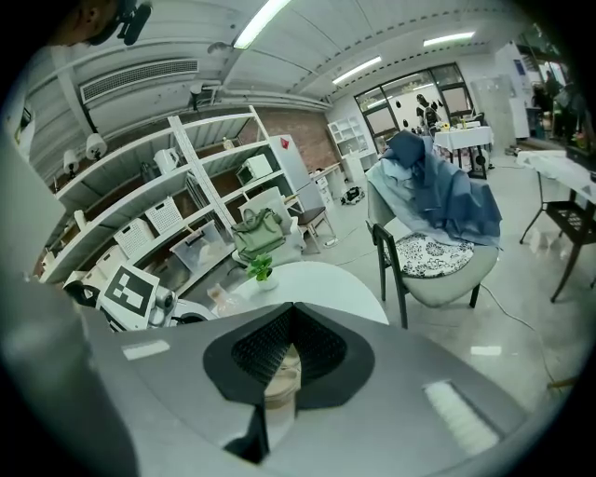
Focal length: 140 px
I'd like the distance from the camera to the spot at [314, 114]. Roughly 11.2ft from the viewpoint.
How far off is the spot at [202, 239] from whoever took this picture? Estimated at 3.4ft.
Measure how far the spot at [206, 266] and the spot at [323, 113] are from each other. roughly 17.3ft
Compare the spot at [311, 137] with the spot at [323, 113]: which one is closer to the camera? The spot at [311, 137] is closer.
